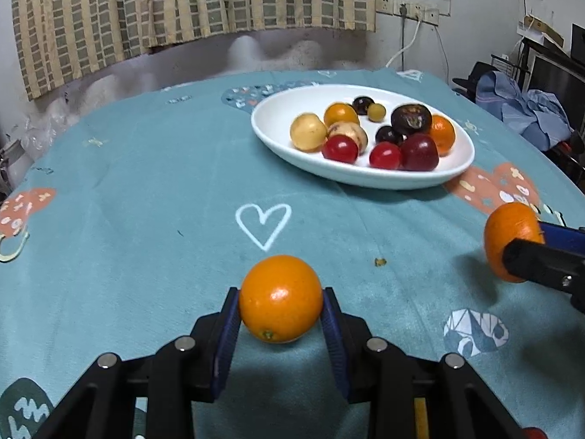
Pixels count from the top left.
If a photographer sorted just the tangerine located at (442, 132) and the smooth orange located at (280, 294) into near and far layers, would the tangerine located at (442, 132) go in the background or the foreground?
the background
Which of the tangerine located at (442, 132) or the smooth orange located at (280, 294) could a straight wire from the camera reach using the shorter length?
the smooth orange
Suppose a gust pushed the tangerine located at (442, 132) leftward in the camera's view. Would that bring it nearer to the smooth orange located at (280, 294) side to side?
yes
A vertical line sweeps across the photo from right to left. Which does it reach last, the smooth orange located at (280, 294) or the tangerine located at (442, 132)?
the smooth orange
